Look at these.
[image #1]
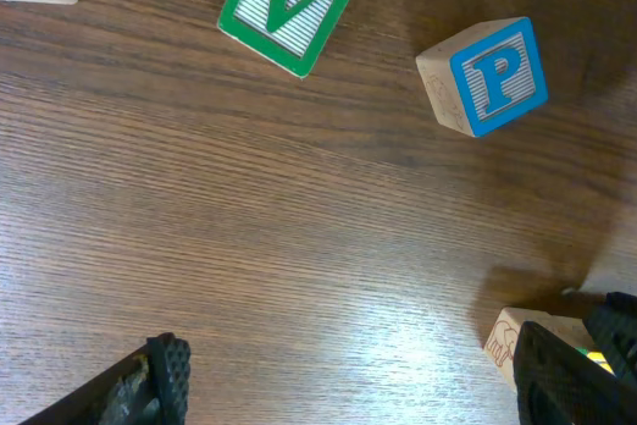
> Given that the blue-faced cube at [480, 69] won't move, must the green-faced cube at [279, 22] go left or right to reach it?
Right.
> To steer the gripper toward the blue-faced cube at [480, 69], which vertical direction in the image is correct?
Up.
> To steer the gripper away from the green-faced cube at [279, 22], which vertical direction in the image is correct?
Down.
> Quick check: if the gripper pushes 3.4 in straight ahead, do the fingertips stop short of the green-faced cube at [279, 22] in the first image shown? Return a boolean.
False
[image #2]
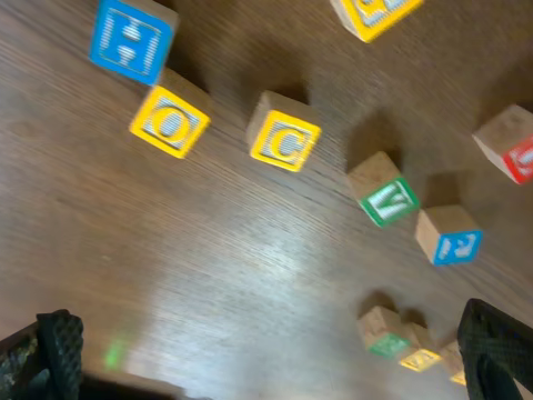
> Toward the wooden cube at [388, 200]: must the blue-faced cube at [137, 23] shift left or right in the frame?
Right.
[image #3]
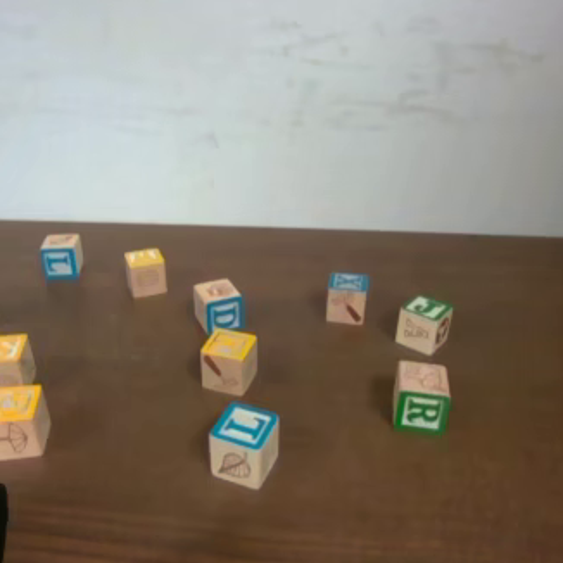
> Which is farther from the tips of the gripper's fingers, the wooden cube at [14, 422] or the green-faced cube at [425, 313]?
The green-faced cube.
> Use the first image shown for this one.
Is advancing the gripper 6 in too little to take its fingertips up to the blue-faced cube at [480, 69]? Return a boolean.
False
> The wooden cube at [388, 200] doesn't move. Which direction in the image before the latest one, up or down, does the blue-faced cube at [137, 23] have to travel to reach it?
Down.
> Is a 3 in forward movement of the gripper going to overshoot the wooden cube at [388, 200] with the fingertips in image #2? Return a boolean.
False
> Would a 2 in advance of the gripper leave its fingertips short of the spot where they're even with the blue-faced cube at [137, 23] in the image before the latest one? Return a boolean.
True
